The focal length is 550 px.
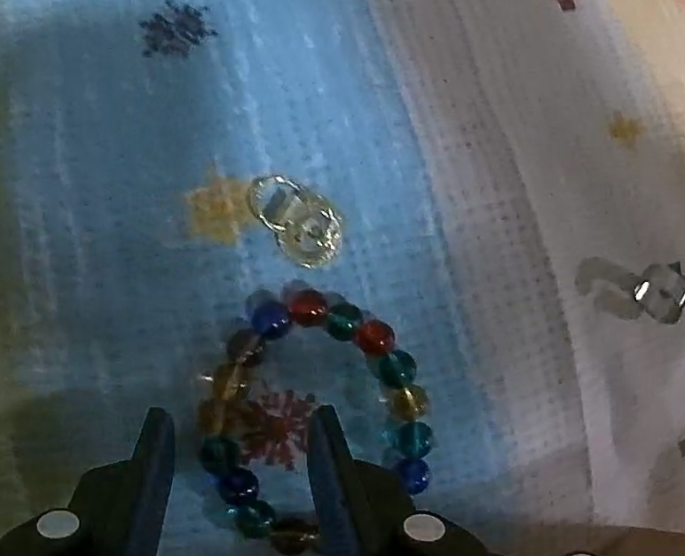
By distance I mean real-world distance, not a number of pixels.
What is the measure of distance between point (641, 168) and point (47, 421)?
20.0 cm

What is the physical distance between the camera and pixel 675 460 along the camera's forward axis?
15.8 cm

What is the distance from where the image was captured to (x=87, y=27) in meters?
0.136

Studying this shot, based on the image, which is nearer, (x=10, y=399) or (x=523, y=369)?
(x=10, y=399)

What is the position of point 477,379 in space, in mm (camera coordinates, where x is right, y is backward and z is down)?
(38, -145, 27)

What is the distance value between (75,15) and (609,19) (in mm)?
195

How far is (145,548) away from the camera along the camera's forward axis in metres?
0.077

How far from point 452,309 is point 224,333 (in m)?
0.061

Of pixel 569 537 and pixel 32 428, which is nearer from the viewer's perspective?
pixel 32 428

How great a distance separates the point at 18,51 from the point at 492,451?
7.02 inches

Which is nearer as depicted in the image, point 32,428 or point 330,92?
point 32,428

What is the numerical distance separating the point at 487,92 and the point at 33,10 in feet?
0.468

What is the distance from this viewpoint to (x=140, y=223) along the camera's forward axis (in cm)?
13.0

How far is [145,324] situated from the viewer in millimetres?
126

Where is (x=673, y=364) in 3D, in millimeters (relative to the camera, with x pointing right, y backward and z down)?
(116, -162, 28)

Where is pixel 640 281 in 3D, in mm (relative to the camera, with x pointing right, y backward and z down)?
(100, -162, 0)

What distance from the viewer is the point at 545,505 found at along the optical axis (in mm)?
144

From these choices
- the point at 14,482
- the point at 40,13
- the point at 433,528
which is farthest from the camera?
the point at 40,13

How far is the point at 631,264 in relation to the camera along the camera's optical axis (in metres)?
0.162

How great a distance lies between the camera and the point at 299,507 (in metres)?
0.128

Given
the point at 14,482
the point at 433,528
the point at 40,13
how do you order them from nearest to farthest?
the point at 433,528, the point at 14,482, the point at 40,13

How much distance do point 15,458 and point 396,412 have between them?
9.6 centimetres

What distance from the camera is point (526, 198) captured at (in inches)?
6.18
